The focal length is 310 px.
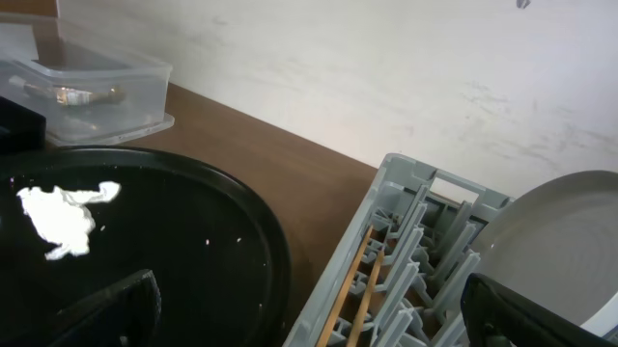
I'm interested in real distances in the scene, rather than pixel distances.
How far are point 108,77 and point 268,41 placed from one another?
0.332 m

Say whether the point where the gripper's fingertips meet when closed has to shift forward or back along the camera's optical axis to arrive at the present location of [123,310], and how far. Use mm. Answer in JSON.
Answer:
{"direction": "back", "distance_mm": 17}

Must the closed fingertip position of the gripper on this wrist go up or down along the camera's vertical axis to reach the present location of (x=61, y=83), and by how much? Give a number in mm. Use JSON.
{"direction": "up", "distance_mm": 140}

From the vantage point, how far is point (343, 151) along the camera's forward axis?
0.657 m

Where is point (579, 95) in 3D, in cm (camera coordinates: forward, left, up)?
(46.9, -41.4, 11.6)

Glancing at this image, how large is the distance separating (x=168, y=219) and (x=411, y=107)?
0.446 metres

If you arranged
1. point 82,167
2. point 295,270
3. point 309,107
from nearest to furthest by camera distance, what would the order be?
point 295,270
point 82,167
point 309,107

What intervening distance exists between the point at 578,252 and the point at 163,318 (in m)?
0.344

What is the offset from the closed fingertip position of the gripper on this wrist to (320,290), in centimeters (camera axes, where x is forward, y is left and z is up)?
(9.6, -0.9, -3.7)

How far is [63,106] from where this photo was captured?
383 mm

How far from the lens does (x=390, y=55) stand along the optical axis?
558 millimetres

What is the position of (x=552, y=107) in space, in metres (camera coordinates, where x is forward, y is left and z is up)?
(0.487, -0.387, 0.102)

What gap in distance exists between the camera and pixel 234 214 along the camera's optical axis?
389 mm

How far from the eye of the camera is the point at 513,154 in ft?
1.741

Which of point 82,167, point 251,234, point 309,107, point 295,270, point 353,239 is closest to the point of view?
point 353,239

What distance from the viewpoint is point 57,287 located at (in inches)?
9.93

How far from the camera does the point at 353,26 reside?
568 mm

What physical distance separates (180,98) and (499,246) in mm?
662

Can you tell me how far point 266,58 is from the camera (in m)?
0.657

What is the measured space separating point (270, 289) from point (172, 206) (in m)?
0.162

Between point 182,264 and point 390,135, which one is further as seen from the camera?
point 390,135

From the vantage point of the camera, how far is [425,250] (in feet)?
1.299

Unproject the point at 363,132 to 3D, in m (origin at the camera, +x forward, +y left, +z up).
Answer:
(0.625, -0.114, 0.080)

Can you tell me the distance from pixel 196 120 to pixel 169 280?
400 mm

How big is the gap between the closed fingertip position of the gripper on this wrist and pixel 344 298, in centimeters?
22.1

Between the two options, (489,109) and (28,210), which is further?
(489,109)
